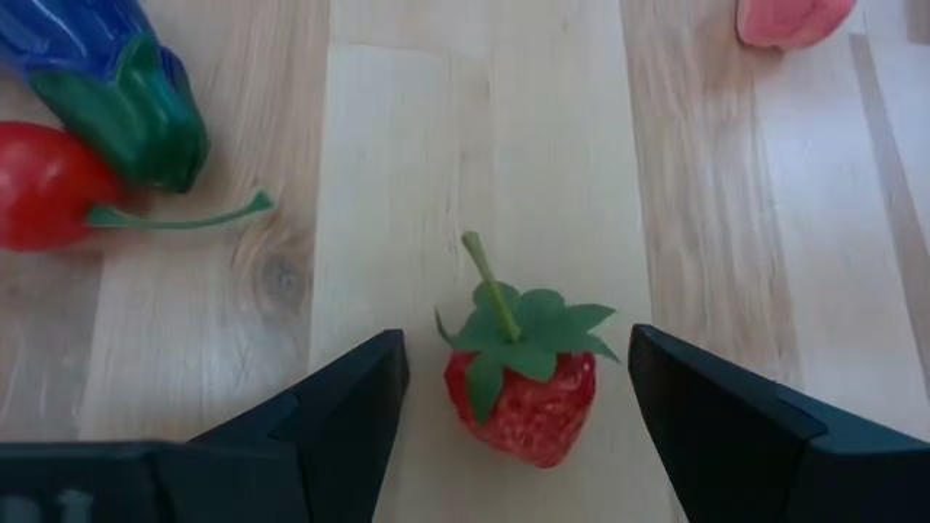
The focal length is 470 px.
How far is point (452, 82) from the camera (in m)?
0.13
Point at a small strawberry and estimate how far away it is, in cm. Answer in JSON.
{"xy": [520, 368], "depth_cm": 8.9}
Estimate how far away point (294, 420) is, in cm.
6.4
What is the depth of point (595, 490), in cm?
11.3
